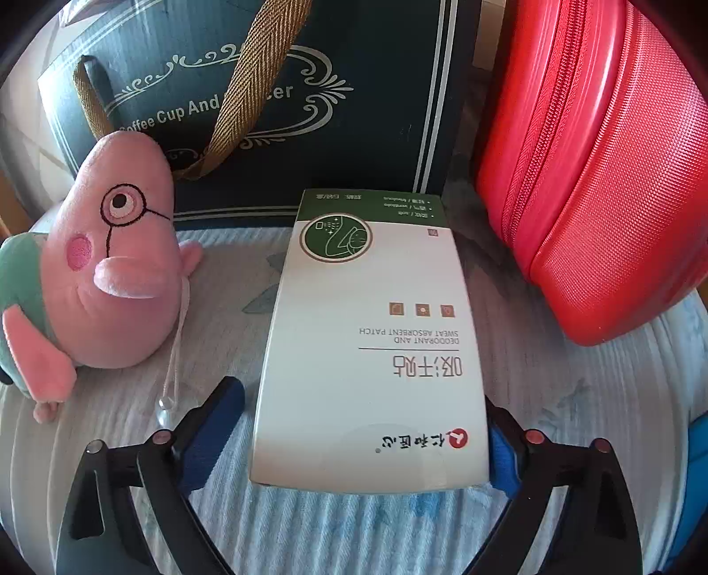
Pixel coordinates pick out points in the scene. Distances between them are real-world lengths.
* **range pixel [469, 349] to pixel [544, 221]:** 6.9cm
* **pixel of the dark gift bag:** [266, 97]
